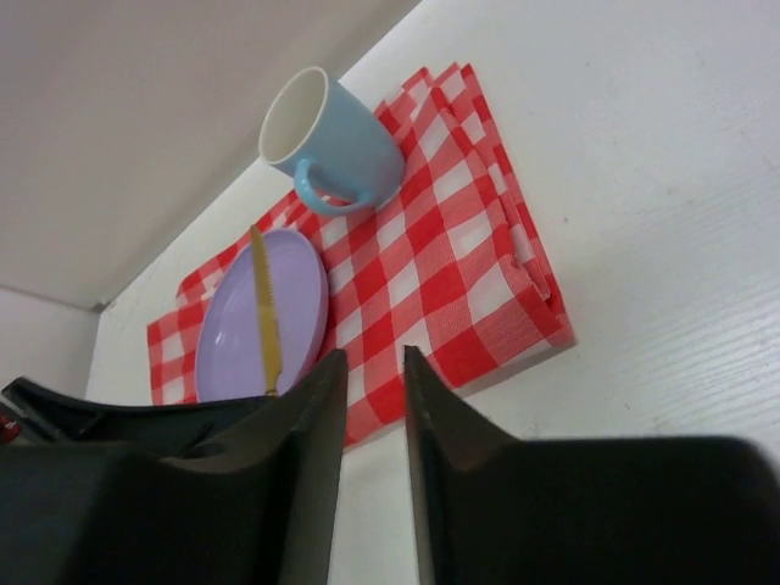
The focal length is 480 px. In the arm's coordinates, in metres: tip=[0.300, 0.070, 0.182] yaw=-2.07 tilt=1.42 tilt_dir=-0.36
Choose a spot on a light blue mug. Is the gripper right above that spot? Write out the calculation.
Light blue mug: at (321, 137)
Going straight down, the gripper lands at: (584, 436)
Offset right in the picture ≈ -0.104 m
Offset up in the picture ≈ 0.206 m
Picture right, in the arm's axes = (cos(yaw), sin(yaw)) = (cos(-2.07), sin(-2.07)) = (-0.479, -0.878)
Picture up, in the arm's axes = (-sin(yaw), cos(yaw)) = (0.878, -0.479)
Move = offset right * picture right + offset up * picture up = -0.104 * (-0.479, -0.878) + 0.206 * (0.878, -0.479) = (0.231, -0.007) m
Target = tip + move = (0.300, 0.070) + (0.231, -0.007) = (0.531, 0.063) m
Length of the move = sqrt(0.231^2 + (-0.007)^2) = 0.231 m
Lined up (within 0.02 m)? 0.231 >= 0.02, so no
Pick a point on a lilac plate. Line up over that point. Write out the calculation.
Lilac plate: at (228, 362)
Going straight down, the gripper lands at: (584, 436)
Offset right in the picture ≈ -0.336 m
Offset up in the picture ≈ 0.117 m
Picture right, in the arm's axes = (cos(yaw), sin(yaw)) = (cos(-2.07), sin(-2.07)) = (-0.479, -0.878)
Picture up, in the arm's axes = (-sin(yaw), cos(yaw)) = (0.878, -0.479)
Move = offset right * picture right + offset up * picture up = -0.336 * (-0.479, -0.878) + 0.117 * (0.878, -0.479) = (0.264, 0.239) m
Target = tip + move = (0.300, 0.070) + (0.264, 0.239) = (0.564, 0.309) m
Length of the move = sqrt(0.264^2 + 0.239^2) = 0.356 m
Lined up before moving (within 0.02 m)? 0.356 >= 0.02, so no
